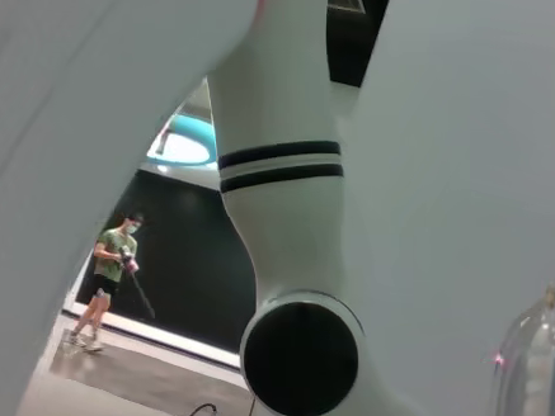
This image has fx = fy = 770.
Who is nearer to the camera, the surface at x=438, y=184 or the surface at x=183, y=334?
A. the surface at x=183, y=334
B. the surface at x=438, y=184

B

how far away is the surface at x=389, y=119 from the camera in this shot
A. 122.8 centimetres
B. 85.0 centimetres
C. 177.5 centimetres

B

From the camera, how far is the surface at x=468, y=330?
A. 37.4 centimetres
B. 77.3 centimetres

B

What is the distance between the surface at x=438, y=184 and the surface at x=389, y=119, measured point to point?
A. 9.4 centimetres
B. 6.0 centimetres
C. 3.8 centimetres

A

